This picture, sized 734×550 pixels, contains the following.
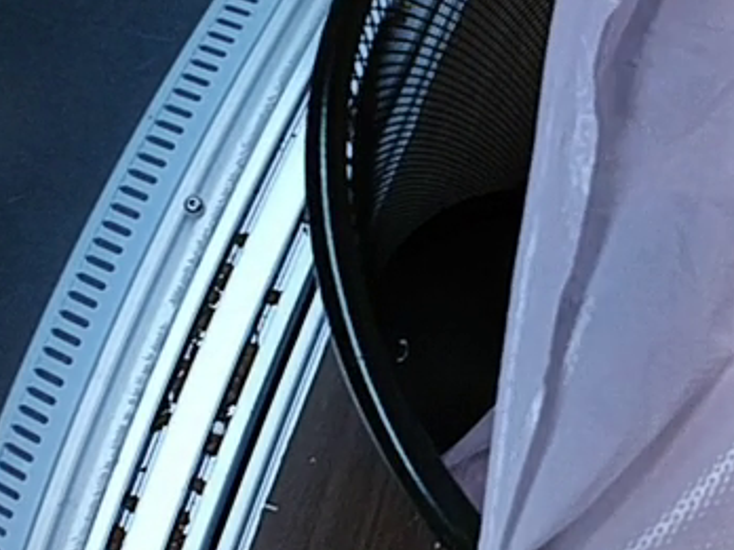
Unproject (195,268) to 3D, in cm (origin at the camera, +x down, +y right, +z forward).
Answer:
(-0.3, -9.3, 38.2)

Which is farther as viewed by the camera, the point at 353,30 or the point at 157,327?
the point at 157,327

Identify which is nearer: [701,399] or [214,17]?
[701,399]

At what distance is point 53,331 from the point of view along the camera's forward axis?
0.365m

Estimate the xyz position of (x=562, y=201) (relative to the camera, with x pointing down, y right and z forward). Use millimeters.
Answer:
(-11, 28, 100)

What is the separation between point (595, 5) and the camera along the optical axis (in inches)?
4.23

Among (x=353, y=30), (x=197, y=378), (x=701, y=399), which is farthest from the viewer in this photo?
(x=197, y=378)

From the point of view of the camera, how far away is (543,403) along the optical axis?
92 mm

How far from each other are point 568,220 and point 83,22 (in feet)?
1.342

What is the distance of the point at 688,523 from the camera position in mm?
92

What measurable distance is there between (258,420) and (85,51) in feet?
0.811

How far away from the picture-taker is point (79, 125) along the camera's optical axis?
396mm

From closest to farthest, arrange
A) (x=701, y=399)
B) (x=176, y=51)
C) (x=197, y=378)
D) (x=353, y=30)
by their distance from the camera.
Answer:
(x=701, y=399), (x=353, y=30), (x=197, y=378), (x=176, y=51)

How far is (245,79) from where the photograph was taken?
413 millimetres

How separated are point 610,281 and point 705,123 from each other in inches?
1.55

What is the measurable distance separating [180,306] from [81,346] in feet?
0.195

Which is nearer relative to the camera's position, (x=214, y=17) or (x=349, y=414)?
(x=349, y=414)

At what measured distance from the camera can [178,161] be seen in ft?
1.300

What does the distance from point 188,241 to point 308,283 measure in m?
0.070

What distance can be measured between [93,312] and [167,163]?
94mm

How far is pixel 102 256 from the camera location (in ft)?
1.242

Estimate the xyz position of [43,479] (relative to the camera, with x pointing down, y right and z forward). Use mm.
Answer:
(108, -174, 345)

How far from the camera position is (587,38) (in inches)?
4.18
